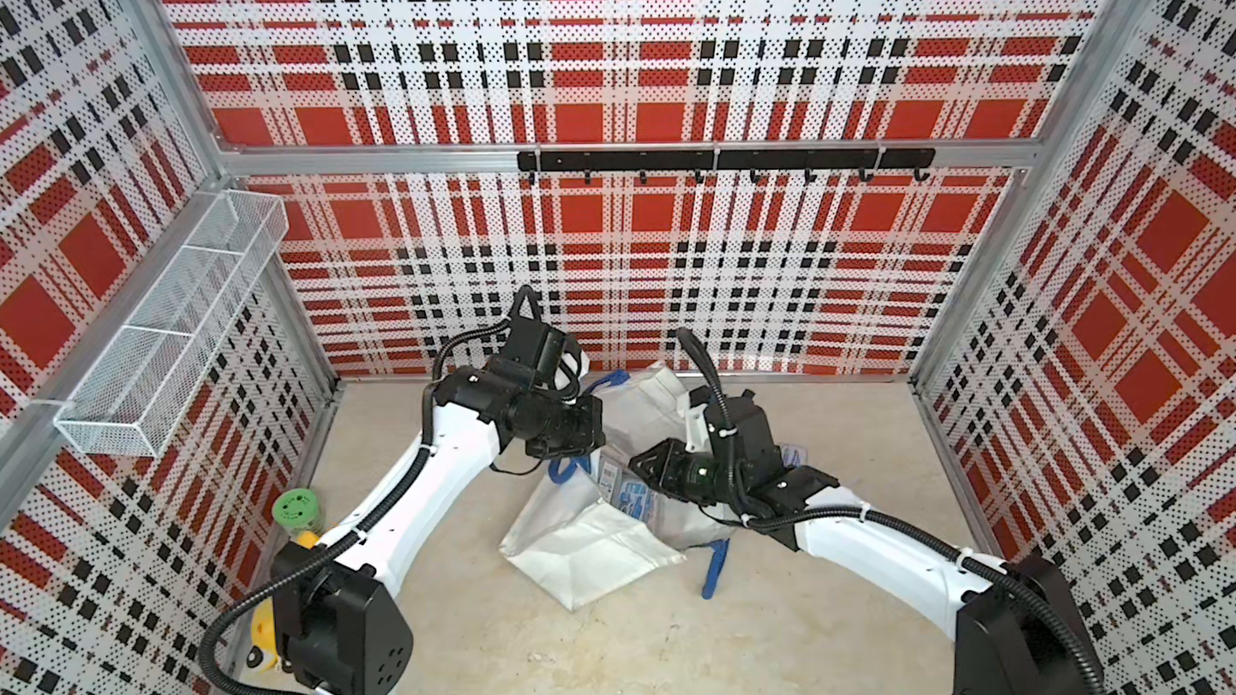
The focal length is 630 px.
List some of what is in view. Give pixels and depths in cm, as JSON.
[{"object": "black hook rail", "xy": [642, 161], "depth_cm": 89.0}, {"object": "green round toy", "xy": [297, 508], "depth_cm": 99.5}, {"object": "white wire mesh basket", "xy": [128, 402], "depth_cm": 69.5}]
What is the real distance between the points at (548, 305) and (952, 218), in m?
0.690
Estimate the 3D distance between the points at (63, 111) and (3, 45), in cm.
7.2
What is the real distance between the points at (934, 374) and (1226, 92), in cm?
60.4
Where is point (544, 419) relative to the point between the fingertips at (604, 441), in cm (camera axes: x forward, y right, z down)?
-14.6, -6.7, -2.5
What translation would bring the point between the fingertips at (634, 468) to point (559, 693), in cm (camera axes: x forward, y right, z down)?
0.0, -10.3, 30.8
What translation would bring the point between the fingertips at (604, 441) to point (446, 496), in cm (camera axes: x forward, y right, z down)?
-29.2, -14.1, 4.7
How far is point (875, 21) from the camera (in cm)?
79.5
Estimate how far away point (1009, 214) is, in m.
0.964
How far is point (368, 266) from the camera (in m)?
1.075
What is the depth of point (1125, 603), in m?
0.802
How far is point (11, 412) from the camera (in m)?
0.607
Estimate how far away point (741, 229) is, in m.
1.035
